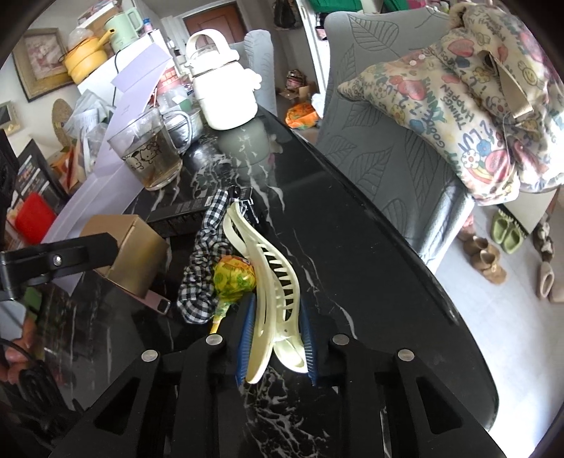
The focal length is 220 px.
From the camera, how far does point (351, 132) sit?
1.208 feet

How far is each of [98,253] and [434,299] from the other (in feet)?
0.659

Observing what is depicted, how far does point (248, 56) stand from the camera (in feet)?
1.343

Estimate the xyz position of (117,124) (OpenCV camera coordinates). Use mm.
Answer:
(-334, -243, 314)

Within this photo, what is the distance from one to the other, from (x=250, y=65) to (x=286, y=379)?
636 mm

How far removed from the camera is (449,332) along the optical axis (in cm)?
9.2

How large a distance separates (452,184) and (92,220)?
1.284 ft

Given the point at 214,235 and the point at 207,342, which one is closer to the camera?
the point at 207,342

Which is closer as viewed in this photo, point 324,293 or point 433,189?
point 324,293

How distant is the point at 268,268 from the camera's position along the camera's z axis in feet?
0.397

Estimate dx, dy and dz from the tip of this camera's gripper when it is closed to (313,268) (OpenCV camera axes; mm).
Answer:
(23, -17, 16)

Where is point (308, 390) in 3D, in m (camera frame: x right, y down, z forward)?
(0.017, 0.083, 0.098)

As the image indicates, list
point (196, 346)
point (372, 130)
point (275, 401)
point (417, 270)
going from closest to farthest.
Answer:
point (196, 346)
point (275, 401)
point (417, 270)
point (372, 130)

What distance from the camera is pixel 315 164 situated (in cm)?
21.9

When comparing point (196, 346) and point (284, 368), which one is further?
point (284, 368)

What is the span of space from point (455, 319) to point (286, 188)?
18.0 centimetres

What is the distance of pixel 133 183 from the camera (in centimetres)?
29.0

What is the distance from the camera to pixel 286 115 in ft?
6.247

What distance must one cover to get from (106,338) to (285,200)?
22.5 cm

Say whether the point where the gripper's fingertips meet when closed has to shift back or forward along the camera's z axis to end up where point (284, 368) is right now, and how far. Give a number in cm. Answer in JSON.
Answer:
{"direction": "back", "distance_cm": 2.0}

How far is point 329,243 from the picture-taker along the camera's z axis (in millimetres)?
155

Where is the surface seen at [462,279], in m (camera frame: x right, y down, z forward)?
(0.849, 0.181, 0.716)

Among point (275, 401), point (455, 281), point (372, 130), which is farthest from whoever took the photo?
point (455, 281)

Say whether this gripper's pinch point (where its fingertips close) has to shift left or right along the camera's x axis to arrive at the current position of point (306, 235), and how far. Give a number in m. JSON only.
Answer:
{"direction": "right", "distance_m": 0.021}

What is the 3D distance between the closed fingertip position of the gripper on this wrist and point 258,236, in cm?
4.1

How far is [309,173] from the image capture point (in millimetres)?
211

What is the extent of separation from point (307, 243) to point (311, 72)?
7.379 ft
